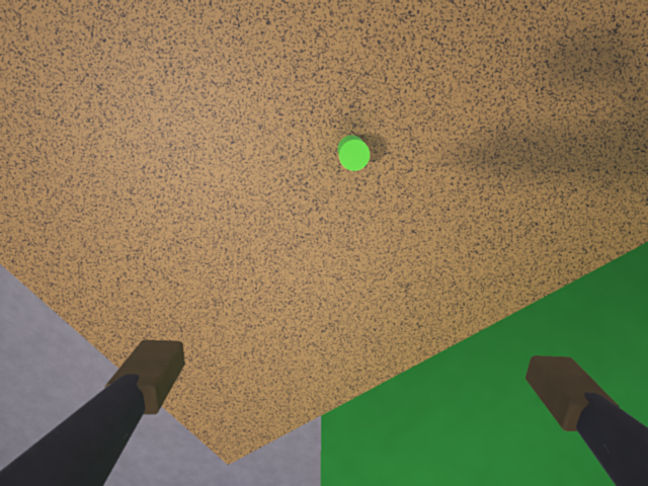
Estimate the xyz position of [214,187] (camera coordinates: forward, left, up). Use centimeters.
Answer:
(37.5, 11.3, 5.7)

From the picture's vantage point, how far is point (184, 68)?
1.098ft

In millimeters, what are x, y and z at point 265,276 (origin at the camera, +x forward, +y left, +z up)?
(413, 66, -38)

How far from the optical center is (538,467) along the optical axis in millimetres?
510

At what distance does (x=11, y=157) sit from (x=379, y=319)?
0.42 metres

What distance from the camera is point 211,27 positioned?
1.059 ft

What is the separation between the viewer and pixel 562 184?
373 mm

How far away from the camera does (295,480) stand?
1897 millimetres

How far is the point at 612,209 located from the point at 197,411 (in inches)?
21.54

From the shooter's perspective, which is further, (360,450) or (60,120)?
(360,450)

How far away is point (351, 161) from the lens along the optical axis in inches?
12.65

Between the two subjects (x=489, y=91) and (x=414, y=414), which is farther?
(x=414, y=414)

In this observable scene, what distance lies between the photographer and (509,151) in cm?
36.1

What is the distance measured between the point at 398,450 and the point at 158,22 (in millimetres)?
722

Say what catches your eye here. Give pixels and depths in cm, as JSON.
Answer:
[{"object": "cylinder", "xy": [353, 153], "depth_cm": 31.9}]

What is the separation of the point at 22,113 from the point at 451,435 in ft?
2.40

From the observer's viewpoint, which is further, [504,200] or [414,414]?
[414,414]

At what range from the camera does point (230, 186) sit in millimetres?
375
